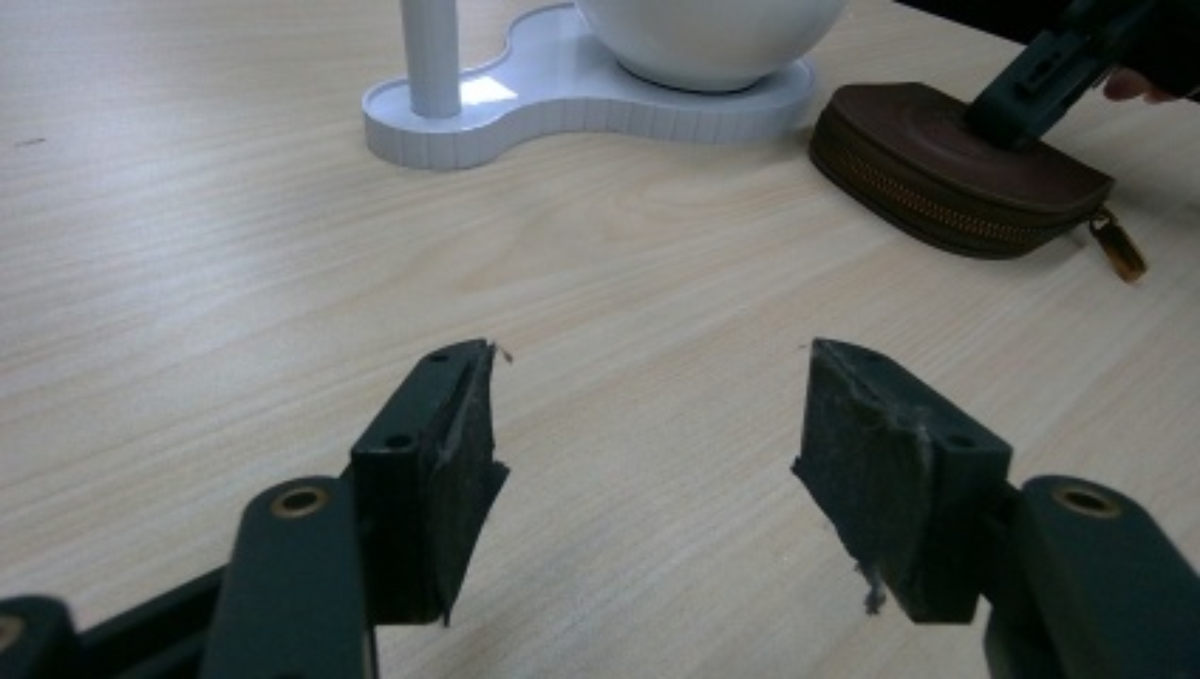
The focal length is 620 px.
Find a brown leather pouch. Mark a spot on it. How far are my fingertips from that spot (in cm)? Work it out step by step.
Where the fingertips would meet: at (652, 380), depth ≈ 11.4 cm
Brown leather pouch: at (986, 199), depth ≈ 22.4 cm
Ahead = object depth - fingertip depth = 22.4 - 11.4 = 11.0 cm
Right of the fingertips ≈ 13.2 cm
Down from the fingertips ≈ -5.9 cm
Total distance = sqrt(ahead^2 + right^2 + down^2) = sqrt(11.0^2 + 13.2^2 + (-5.9)^2) = 18.2 cm
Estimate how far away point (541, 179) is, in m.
0.239
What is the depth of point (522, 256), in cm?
20.0
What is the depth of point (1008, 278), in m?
0.226
